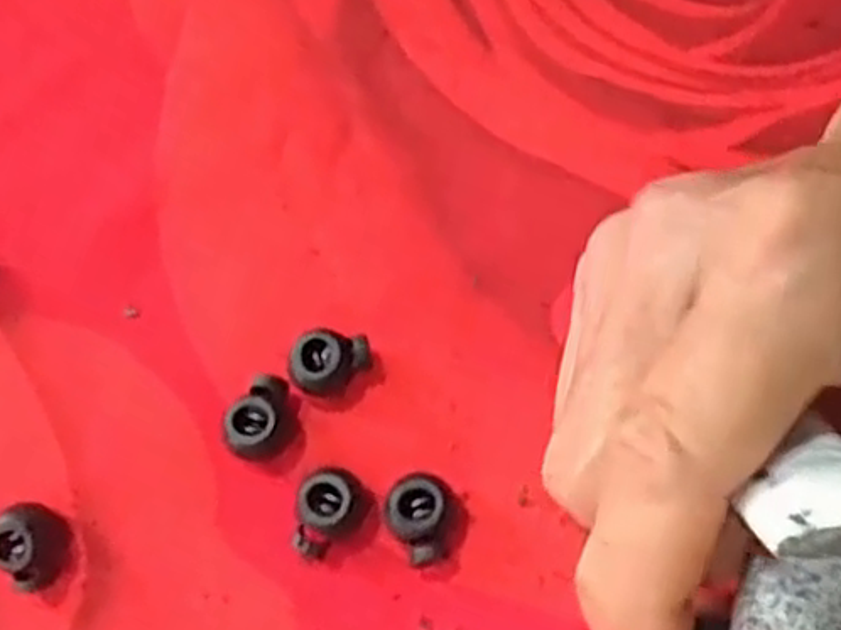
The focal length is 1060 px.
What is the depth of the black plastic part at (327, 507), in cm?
23.6
